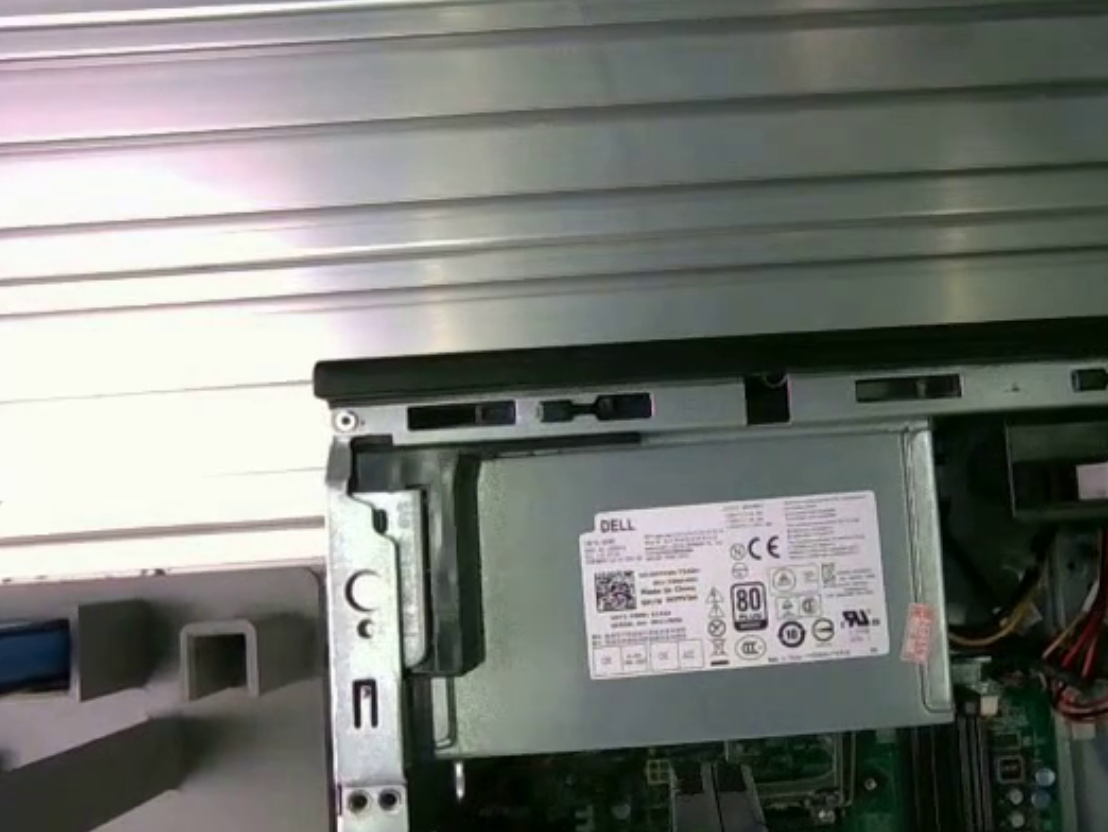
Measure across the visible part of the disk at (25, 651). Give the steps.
Physical size ≈ 2.6 cm
Edges: (23, 622), (28, 691)
Apparent size = sqrt((28 - 23)^2 + (691 - 622)^2) = 69 px
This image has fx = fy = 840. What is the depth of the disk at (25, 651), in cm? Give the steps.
Depth = focal length * physical size / apparent size = 840 * 2.6 / 69 = 31.7 cm
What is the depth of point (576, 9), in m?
0.389
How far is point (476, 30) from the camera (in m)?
0.388
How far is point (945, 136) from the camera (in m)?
0.389
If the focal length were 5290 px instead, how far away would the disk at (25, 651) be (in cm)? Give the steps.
Depth = focal length * physical size / apparent size = 5290 * 2.6 / 69 = 199.3 cm
